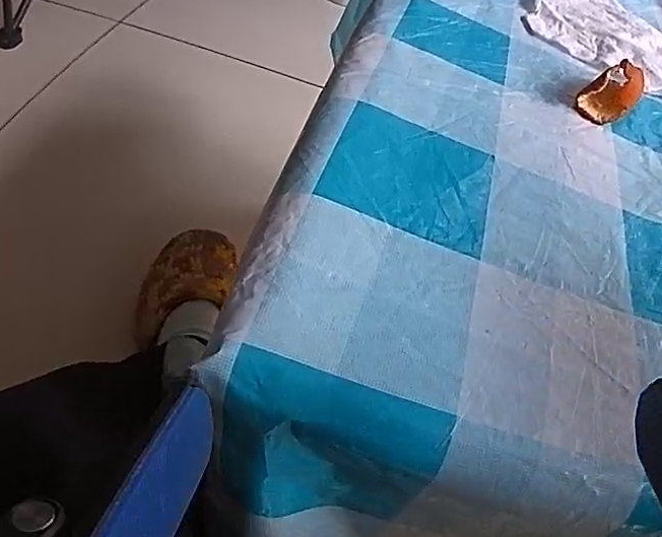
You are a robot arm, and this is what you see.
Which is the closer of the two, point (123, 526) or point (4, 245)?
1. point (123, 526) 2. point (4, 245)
1
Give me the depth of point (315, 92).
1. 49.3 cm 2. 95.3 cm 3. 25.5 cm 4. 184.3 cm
2
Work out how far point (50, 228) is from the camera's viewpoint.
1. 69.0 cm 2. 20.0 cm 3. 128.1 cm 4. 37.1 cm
1
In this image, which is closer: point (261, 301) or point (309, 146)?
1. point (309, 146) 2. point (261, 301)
2
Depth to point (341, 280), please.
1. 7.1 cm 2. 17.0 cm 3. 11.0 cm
2
